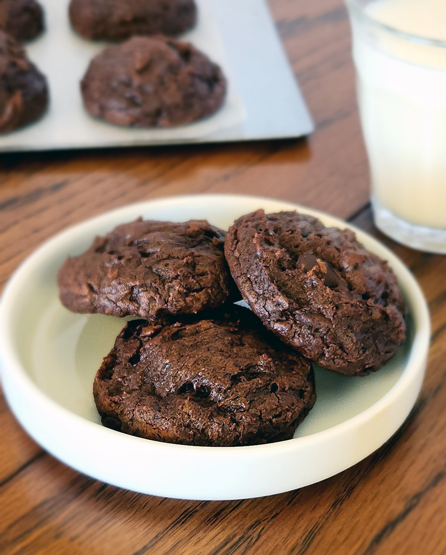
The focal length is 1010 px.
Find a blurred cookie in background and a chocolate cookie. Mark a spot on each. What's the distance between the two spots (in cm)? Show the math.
Blurred cookie in background: at (153, 83), depth ≈ 50.4 cm
Chocolate cookie: at (204, 381), depth ≈ 33.7 cm
Offset in the image plane ≈ 13.4 cm
Depth offset = 50.4 − 33.7 = 16.7 cm
Distance = √(offset in the image plane² + depth offset²) = √(13.4² + 16.7²) = 21.4 cm
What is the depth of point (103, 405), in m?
0.339
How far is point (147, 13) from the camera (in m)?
0.575
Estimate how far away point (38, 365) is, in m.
0.366
